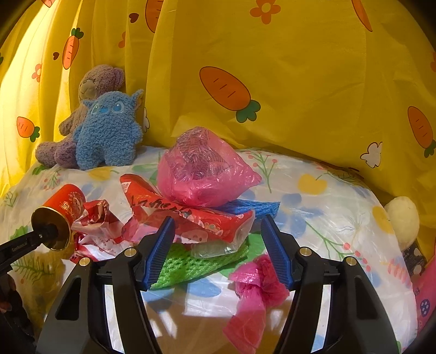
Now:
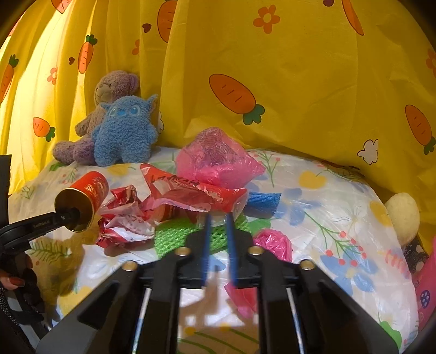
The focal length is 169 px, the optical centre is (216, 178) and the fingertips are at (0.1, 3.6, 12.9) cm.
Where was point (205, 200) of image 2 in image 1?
[193, 226]
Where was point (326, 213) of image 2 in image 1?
[328, 223]
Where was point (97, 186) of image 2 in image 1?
[73, 203]
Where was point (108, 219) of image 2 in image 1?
[83, 233]
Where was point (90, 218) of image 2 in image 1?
[68, 236]
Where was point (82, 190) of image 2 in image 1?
[57, 209]
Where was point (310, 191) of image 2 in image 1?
[311, 197]
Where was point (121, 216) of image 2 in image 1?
[93, 235]
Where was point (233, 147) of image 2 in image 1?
[223, 151]
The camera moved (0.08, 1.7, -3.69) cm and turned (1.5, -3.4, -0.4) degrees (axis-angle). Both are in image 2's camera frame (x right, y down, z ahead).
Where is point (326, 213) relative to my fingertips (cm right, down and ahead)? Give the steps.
In image 1: (328, 223)
Lens distortion: too large to triangulate
Depth by eye ≈ 24.6 cm
Right of the camera ≈ 19.2 cm
Down from the camera ≈ 6.2 cm
From the fingertips = (right, down, depth) - fingertips = (19.2, 6.2, 24.6) - (0.1, 3.6, 12.9) = (19.1, 2.6, 11.7) cm
Between the fingers? no
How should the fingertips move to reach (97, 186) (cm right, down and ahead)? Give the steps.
In image 1: (73, 203)
Lens distortion: too large to triangulate
Depth by eye ≈ 19.0 cm
Right of the camera ≈ -16.5 cm
Down from the camera ≈ 1.2 cm
From the fingertips = (right, down, depth) - fingertips = (-16.5, 1.2, 19.0) - (0.1, 3.6, 12.9) = (-16.6, -2.4, 6.1) cm
Between the fingers? no
